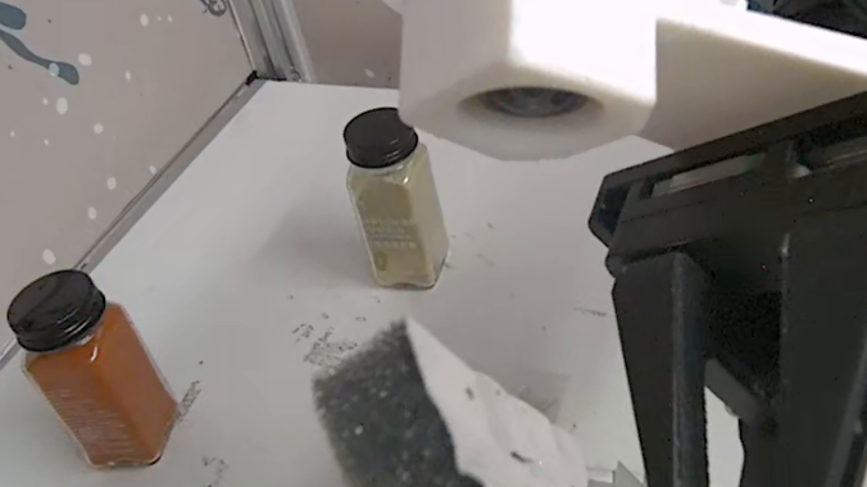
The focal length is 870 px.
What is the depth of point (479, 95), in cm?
12.0
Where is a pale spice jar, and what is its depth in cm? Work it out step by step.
Pixel: (396, 205)
Endpoints: (373, 111), (417, 287)
Size in pixels = √((417 − 373)² + (287 − 111)²) = 181 px
Physical size ≈ 11.0 cm
Depth = focal length × physical size ÷ size in pixels = 870 × 11.0 ÷ 181 = 52.9 cm
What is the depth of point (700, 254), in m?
0.176
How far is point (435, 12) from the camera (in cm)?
12.2
